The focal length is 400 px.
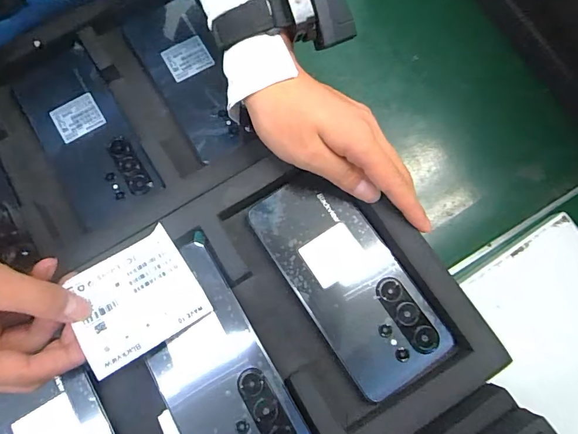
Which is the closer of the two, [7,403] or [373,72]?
[7,403]

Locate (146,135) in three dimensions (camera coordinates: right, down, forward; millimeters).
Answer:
(-130, -74, 368)

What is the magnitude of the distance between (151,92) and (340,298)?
0.265 m

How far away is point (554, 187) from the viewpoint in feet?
1.348

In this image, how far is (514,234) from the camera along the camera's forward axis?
401 mm

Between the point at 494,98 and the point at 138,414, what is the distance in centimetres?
48.2

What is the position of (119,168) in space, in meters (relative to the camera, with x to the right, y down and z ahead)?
(-0.152, -0.044, 0.361)

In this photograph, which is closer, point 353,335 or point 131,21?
point 353,335

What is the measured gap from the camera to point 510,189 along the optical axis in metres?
0.434

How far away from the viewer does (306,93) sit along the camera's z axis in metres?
0.288

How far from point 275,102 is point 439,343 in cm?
20.6

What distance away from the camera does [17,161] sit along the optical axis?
36.5 centimetres

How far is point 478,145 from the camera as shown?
0.461 metres

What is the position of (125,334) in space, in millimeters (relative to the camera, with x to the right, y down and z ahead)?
(-109, 78, 268)

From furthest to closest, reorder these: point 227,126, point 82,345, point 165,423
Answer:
point 227,126, point 165,423, point 82,345

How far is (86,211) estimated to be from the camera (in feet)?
1.169

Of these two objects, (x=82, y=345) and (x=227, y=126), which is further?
(x=227, y=126)

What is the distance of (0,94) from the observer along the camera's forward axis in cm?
38.4

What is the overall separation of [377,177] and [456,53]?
0.290 metres

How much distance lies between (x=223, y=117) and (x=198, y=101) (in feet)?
0.092

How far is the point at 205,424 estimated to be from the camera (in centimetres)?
27.8

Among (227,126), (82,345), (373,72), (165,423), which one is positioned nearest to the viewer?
(82,345)

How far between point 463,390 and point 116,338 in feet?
0.782
